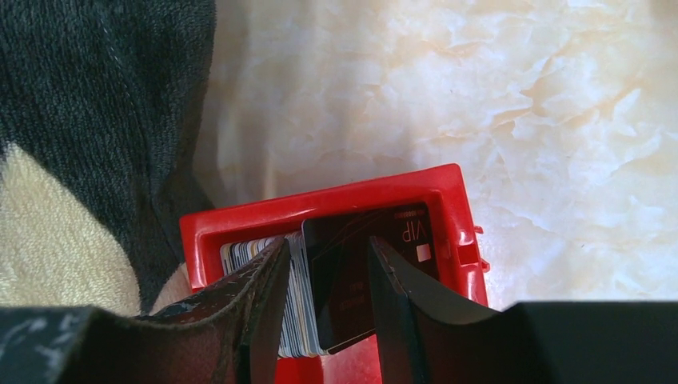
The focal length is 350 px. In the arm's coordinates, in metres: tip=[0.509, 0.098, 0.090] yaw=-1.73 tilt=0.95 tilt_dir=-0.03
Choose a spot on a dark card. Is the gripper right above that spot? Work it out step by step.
Dark card: at (337, 235)
Going straight down, the gripper lands at: (330, 241)
Offset right in the image ~ 0.005 m
Offset up in the image ~ 0.003 m
Image right, in the arm's axes = (cos(yaw), sin(yaw)) = (cos(-1.73), sin(-1.73)) = (-0.159, -0.987)
Image up, in the arm's axes = (-sin(yaw), cos(yaw)) = (0.987, -0.159)
Move = offset right * image right + offset up * image up = 0.005 * (-0.159, -0.987) + 0.003 * (0.987, -0.159) = (0.002, -0.005) m
New position = tip + move = (0.509, 0.098) + (0.002, -0.005) = (0.511, 0.093) m
Length of the move = sqrt(0.002**2 + (-0.005)**2) = 0.005 m
Lined up (within 0.02 m)? 0.005 < 0.02, so yes
